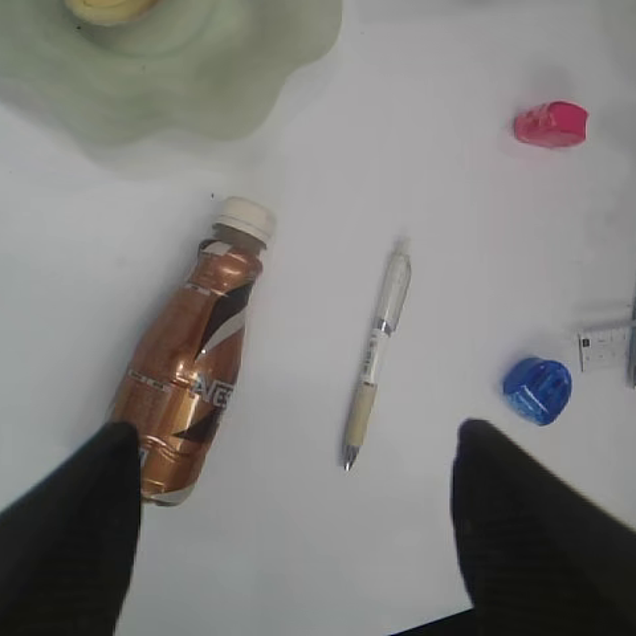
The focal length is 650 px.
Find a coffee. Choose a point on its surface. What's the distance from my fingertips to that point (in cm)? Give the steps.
Where the fingertips would meet: at (298, 468), depth ≈ 12.0 cm
Coffee: at (194, 378), depth ≈ 32.9 cm
Ahead = object depth − fingertip depth = 32.9 − 12.0 = 20.9 cm
Right of the fingertips ≈ -4.9 cm
Down from the fingertips ≈ 1.0 cm
Distance = √(ahead² + right² + down²) = √(20.9² + (-4.9)² + 1.0²) = 21.5 cm
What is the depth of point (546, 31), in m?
0.439
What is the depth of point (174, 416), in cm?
32.6
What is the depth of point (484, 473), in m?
0.103
